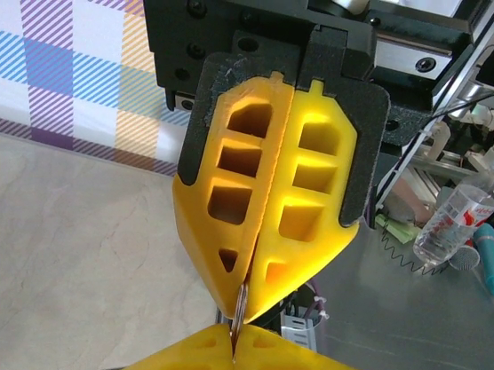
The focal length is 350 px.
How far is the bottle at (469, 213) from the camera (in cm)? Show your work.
Real size ≈ 6.9 cm
Edge pixels: (450, 195), (480, 224)
Apparent size = √((480 - 450)² + (224 - 195)²) = 42 px
Depth = focal length · real size / apparent size = 350 · 6.9 / 42 = 57.5 cm
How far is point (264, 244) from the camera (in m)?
0.09
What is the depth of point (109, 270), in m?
0.48
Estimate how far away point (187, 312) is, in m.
0.46
